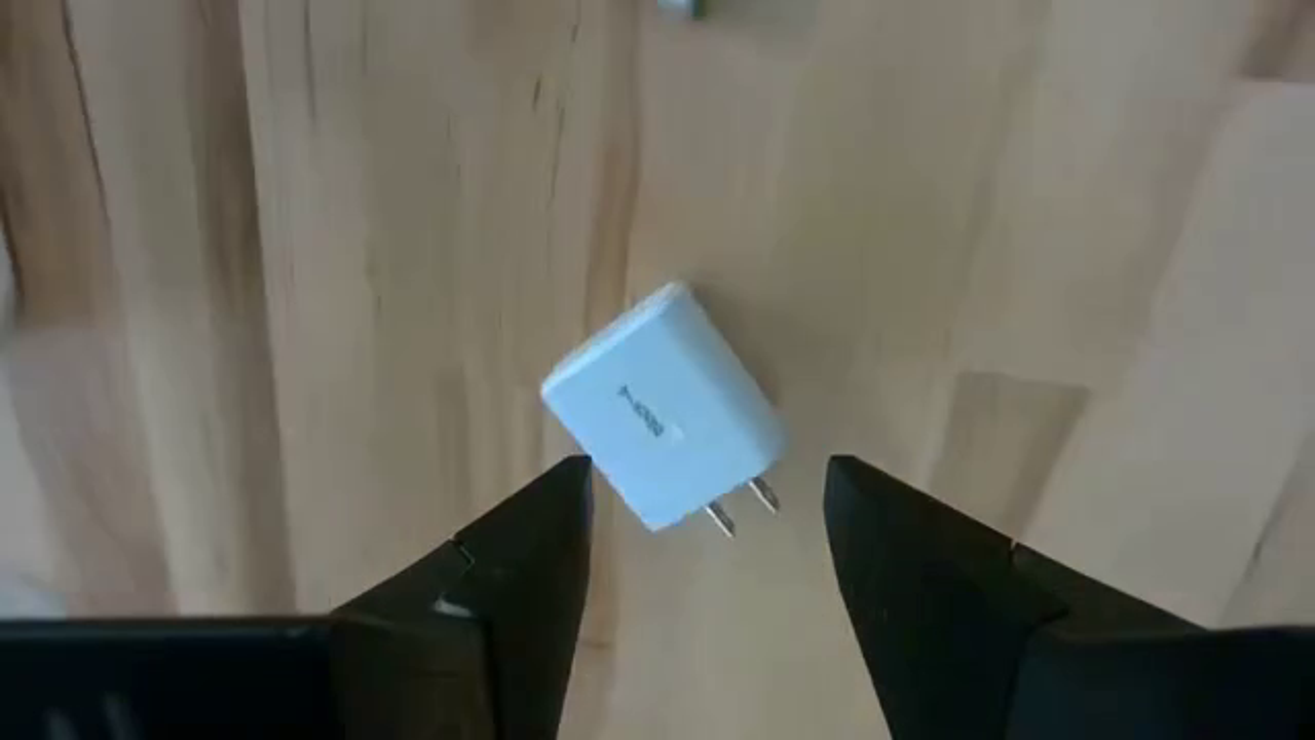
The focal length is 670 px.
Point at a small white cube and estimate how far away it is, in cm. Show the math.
Pixel: (662, 403)
Edges: (605, 328), (722, 494)
Size in the image = √((722 − 605)² + (494 − 328)²) = 203 px
Physical size ≈ 4.6 cm
Distance = focal length × physical size ÷ size in the image = 670 × 4.6 ÷ 203 = 15.2 cm
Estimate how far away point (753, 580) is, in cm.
19.3
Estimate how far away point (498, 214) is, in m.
0.17
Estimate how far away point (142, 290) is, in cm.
18.5
